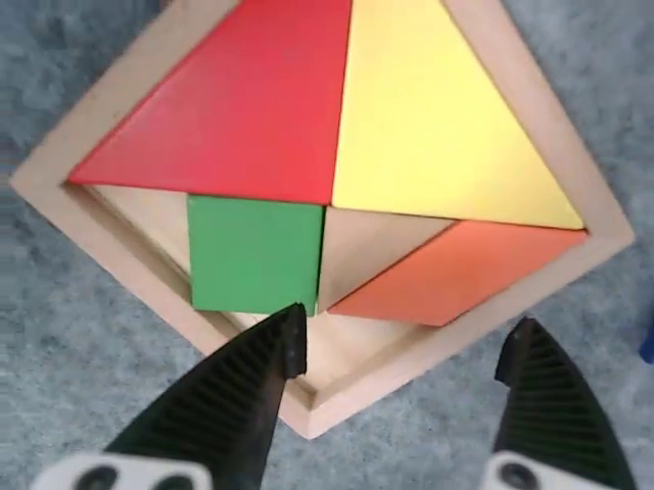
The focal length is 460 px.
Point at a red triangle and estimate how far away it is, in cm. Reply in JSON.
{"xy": [254, 103], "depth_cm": 12.0}
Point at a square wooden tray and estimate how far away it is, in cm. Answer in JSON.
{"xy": [40, 181], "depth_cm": 12.8}
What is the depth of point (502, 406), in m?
0.17
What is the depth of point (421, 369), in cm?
15.5
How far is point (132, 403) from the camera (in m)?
0.17
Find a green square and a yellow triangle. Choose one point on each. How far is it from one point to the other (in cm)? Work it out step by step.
Green square: pixel (254, 255), depth ≈ 13.8 cm
Yellow triangle: pixel (429, 132), depth ≈ 12.3 cm
Offset across the image ≈ 5.9 cm
Depth offset = 13.8 − 12.3 = 1.5 cm
Straight-line distance = √(offset across the image² + depth offset²) = √(5.9² + 1.5²) = 6.1 cm
